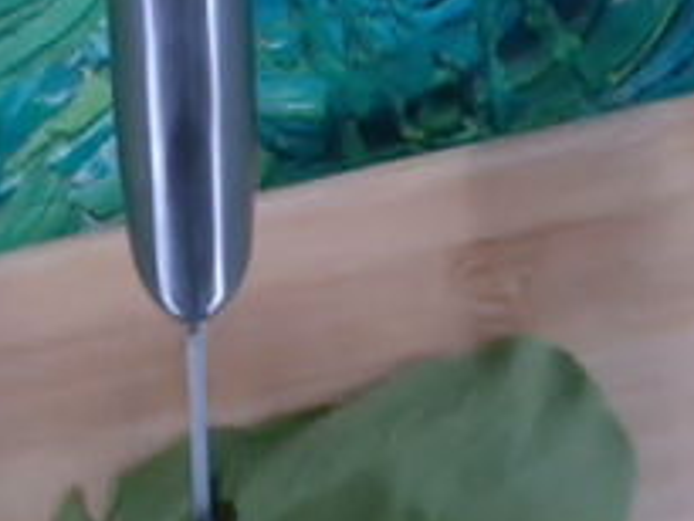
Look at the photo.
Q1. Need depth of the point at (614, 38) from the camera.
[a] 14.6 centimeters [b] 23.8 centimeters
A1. [b]

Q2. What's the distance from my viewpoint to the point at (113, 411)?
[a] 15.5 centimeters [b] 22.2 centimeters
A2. [b]

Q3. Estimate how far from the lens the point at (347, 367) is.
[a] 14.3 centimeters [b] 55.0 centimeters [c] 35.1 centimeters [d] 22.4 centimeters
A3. [d]

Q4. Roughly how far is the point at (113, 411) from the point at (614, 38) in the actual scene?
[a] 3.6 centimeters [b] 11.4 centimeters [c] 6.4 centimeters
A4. [b]

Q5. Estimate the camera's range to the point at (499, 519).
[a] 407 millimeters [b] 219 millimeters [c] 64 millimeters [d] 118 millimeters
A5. [b]

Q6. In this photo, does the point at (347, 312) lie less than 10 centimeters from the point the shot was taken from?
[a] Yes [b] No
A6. [b]

